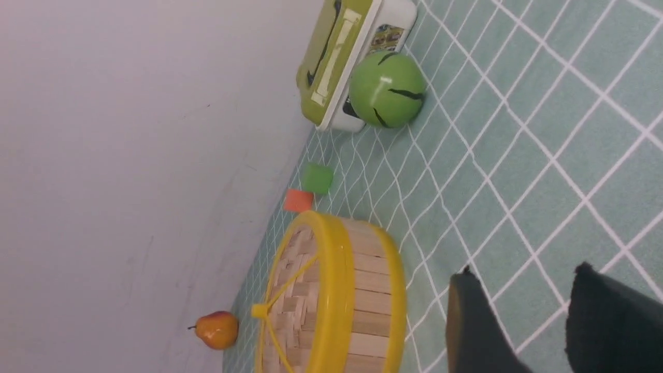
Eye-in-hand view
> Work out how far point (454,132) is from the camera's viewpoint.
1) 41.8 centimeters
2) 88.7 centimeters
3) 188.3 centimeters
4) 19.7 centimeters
1
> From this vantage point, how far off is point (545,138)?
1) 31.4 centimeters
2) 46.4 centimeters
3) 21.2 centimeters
1
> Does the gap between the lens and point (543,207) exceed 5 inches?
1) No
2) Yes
2
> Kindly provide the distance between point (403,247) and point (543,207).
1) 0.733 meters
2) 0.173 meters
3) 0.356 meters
2
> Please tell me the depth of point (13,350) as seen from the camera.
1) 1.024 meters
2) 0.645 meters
1
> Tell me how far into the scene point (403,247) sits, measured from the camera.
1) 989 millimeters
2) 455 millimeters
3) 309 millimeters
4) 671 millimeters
2
